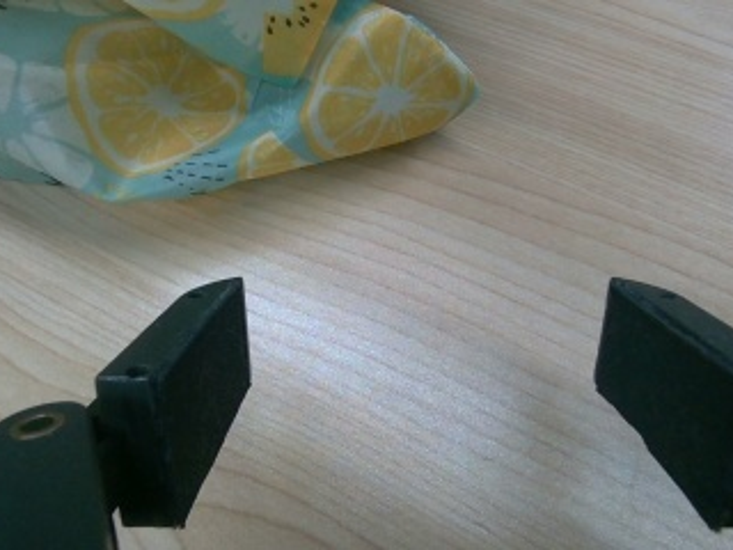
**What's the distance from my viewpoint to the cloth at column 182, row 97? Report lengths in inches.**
5.8 in.

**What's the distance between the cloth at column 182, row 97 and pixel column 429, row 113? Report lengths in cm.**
7.3 cm.

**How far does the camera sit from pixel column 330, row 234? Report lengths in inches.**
6.0 in.

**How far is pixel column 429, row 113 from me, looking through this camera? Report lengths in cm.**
14.5 cm.

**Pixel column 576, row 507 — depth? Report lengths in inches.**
4.6 in.

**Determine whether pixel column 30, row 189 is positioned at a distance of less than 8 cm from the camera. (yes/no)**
No.

